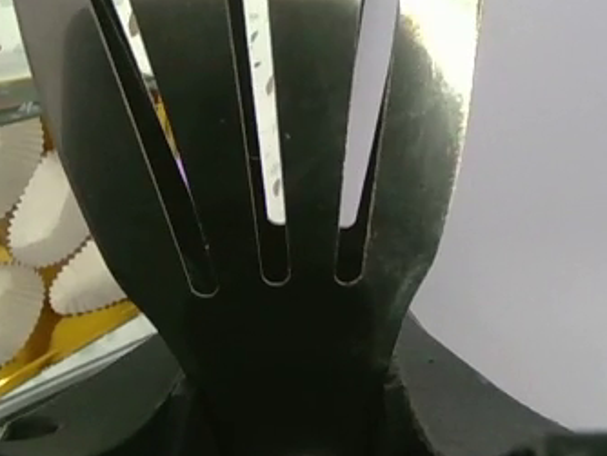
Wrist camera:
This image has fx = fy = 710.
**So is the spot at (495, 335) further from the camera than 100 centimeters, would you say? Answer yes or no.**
No

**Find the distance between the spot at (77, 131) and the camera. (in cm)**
8.0 centimeters

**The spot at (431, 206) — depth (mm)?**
80 millimeters

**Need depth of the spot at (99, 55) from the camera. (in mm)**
76 millimeters

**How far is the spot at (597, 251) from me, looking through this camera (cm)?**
66.6 centimeters

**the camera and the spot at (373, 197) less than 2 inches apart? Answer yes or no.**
No

